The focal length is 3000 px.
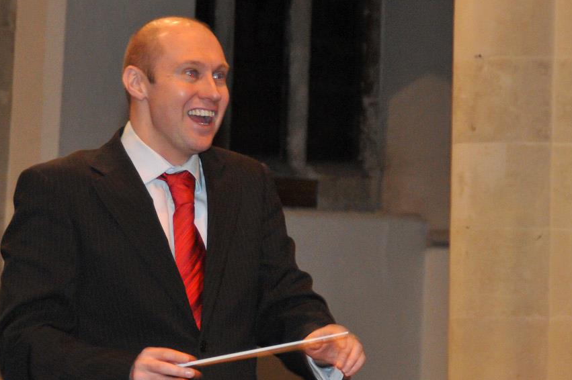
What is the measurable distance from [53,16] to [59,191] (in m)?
10.2

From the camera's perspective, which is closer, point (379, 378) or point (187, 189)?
point (187, 189)

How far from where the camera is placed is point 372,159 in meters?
20.9

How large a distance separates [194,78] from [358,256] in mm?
13578

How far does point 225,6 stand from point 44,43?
14.1 feet

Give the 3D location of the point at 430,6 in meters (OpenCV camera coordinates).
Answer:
(0.98, -1.24, 20.35)

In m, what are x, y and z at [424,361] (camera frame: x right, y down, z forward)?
(0.92, 1.14, 19.93)

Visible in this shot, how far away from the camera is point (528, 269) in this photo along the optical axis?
1138 cm

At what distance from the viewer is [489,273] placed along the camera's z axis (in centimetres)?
1147

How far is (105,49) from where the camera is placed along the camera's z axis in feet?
53.2

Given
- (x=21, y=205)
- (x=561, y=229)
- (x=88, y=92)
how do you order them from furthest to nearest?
(x=88, y=92), (x=561, y=229), (x=21, y=205)

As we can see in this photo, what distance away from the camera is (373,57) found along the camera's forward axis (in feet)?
68.6

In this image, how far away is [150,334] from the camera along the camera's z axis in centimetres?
579

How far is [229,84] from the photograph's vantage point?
67.6 feet

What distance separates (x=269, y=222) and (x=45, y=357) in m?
0.91

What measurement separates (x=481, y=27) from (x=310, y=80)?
30.6 ft

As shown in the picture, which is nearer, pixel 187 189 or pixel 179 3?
pixel 187 189

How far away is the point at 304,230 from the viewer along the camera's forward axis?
18.9 m

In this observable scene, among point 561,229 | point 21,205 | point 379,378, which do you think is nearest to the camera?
point 21,205

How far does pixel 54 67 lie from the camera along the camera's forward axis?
1597 centimetres

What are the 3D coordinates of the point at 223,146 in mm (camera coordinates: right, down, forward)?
(-421, -297, 20235)

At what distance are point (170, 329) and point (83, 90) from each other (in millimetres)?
10333

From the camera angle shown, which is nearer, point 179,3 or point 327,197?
point 179,3
